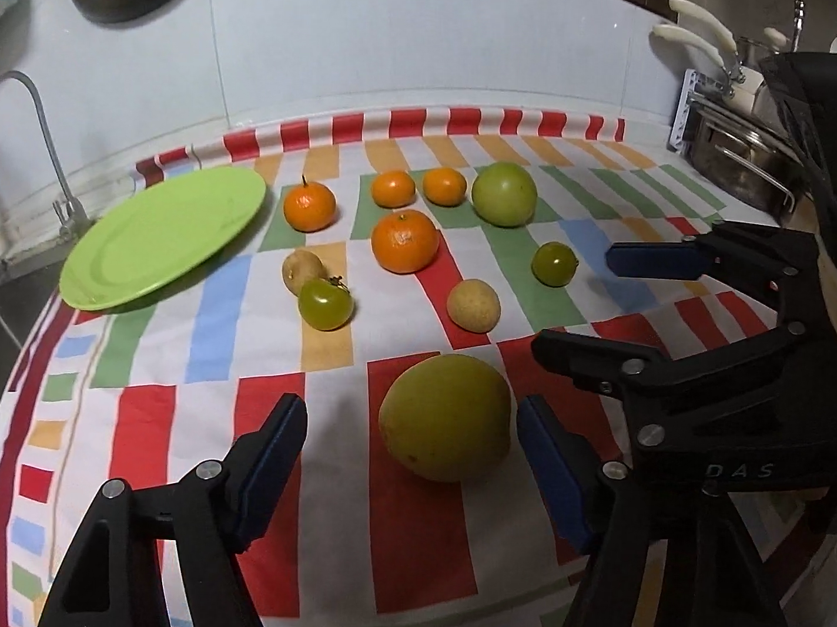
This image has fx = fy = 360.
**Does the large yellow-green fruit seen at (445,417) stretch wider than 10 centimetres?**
No.

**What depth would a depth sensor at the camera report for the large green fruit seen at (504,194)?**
24.4 centimetres.

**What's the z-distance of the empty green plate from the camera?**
26.7 centimetres.

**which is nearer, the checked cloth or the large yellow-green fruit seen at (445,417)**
The large yellow-green fruit.

